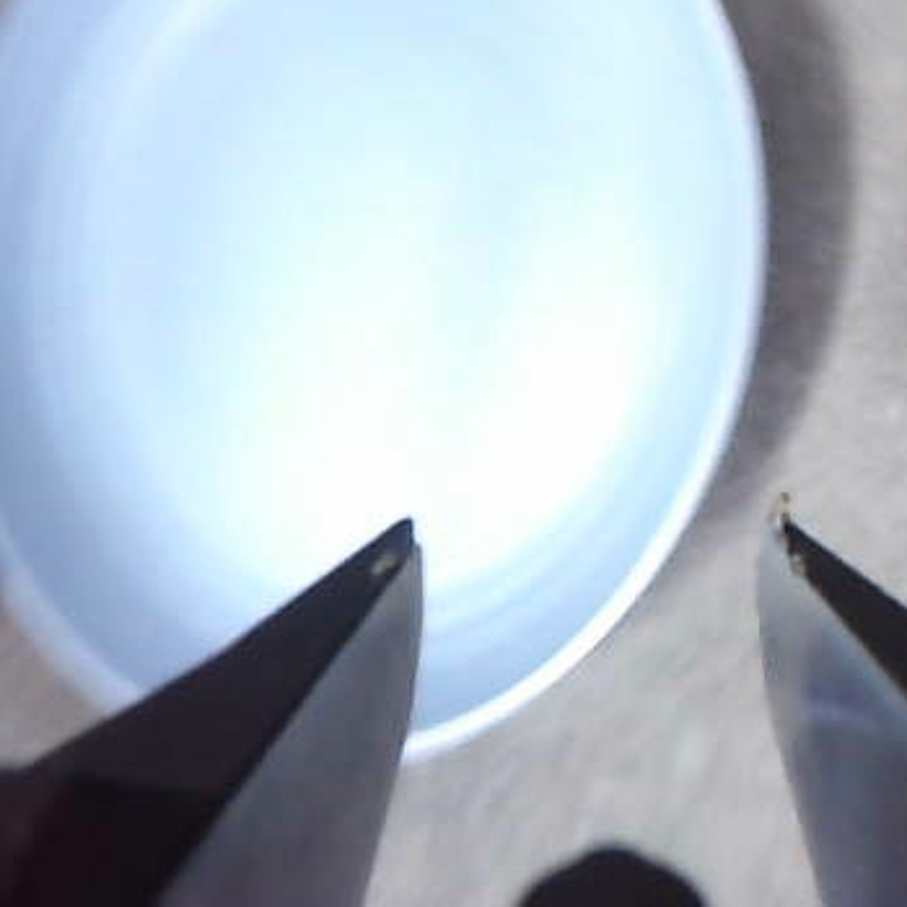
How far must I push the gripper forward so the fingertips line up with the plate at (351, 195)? That'd be 150 mm.
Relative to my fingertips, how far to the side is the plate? About 55 mm left, I think.
